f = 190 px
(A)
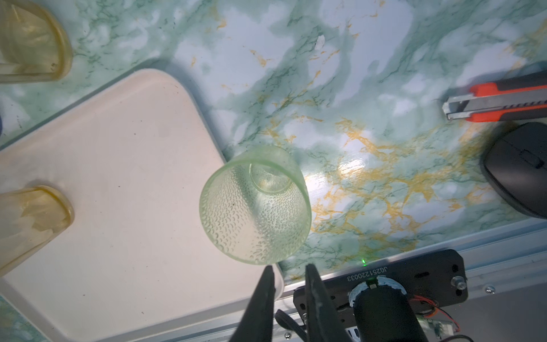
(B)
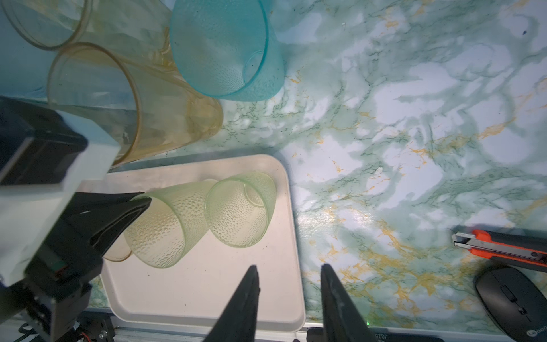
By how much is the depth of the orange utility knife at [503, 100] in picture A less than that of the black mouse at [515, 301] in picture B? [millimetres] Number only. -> 66
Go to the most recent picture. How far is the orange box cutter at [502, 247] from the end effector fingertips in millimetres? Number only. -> 293
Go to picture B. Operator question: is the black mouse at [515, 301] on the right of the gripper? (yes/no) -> Yes.
